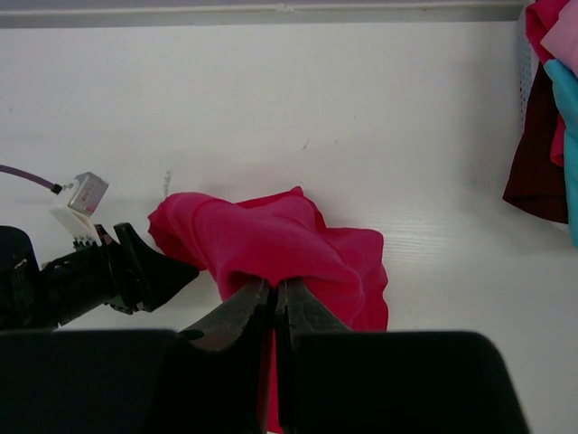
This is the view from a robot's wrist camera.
1. Tell me the distance from the viewpoint to the spot at pixel (x=398, y=325). Report lengths in inches.
around 18.6 inches
2. Tell me the distance from the viewpoint to the spot at pixel (x=430, y=134). Report lengths in inches.
around 19.7 inches
3. Tell me the distance from the viewpoint to the spot at pixel (x=245, y=327). Report lengths in inches.
around 3.0 inches
4. Tell me the distance from the viewpoint to the spot at pixel (x=155, y=58). Report lengths in inches.
around 21.3 inches
5. Tell me the distance from the viewpoint to the spot at pixel (x=114, y=22). Report lengths in inches.
around 21.9 inches
